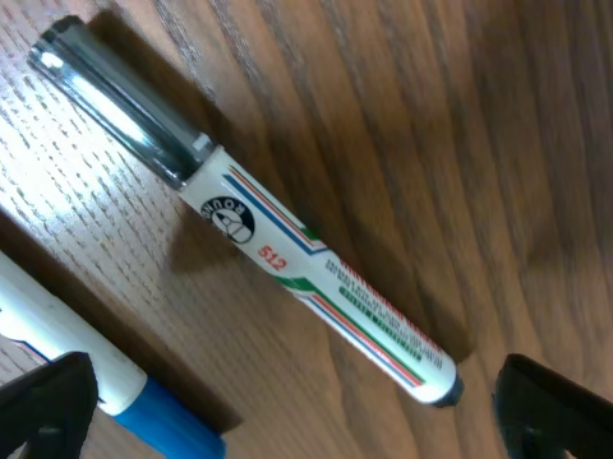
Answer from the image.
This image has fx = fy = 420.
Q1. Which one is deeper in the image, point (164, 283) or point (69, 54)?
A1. point (164, 283)

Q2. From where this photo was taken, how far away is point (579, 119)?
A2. approximately 104 mm

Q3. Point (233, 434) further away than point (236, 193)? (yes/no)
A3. yes

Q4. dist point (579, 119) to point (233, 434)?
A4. approximately 142 mm

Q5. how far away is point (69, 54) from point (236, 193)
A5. approximately 43 mm

